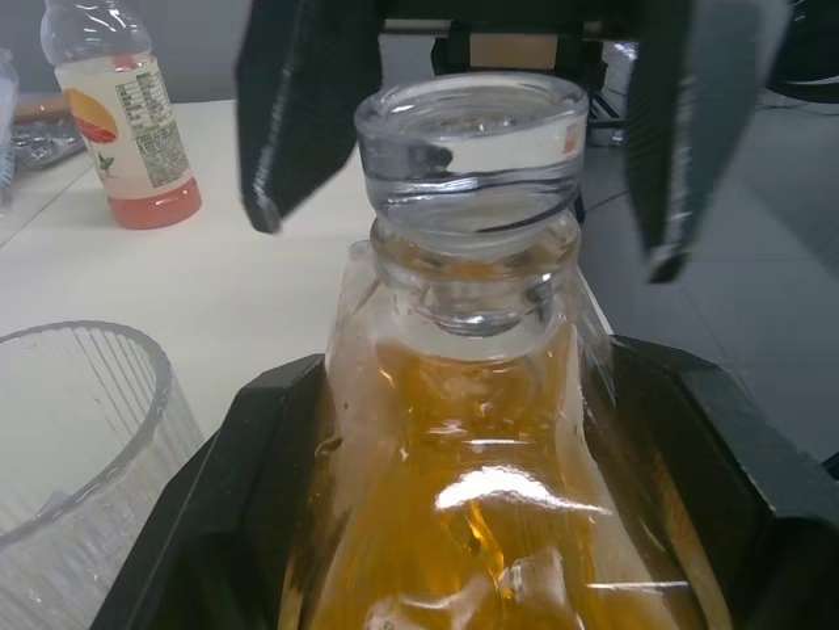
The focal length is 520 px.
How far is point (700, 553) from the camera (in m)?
0.068
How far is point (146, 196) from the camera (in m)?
0.361
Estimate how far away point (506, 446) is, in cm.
7.8
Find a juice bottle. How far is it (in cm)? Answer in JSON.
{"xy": [97, 46], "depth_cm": 31.6}
